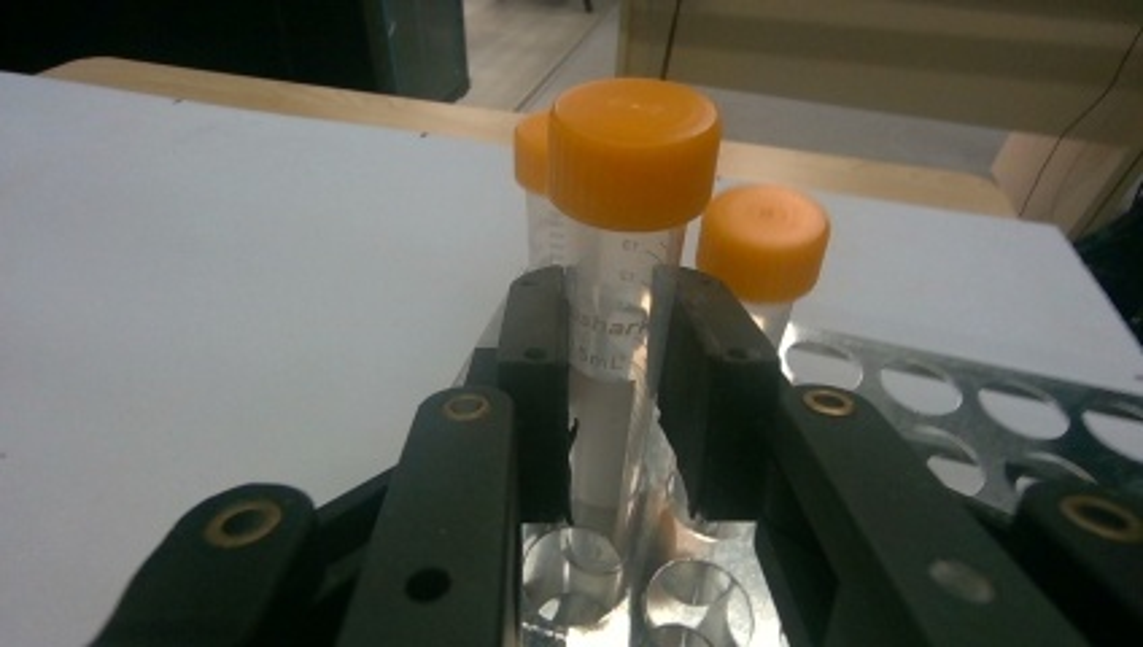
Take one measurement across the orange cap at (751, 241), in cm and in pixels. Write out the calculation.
Actual size ~ 1.9 cm
Endpoints: (703, 229), (821, 258)
Size in pixels = sqrt((821 - 703)**2 + (258 - 229)**2) = 122 px
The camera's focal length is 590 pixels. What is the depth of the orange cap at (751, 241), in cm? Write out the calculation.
Distance from the camera = focal length * actual size / size in pixels = 590 * 1.9 / 122 = 9.2 cm
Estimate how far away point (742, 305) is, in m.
0.09
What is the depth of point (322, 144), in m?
0.39
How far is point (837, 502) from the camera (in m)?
0.06
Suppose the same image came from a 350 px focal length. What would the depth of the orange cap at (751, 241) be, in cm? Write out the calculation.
Distance from the camera = focal length * actual size / size in pixels = 350 * 1.9 / 122 = 5.5 cm
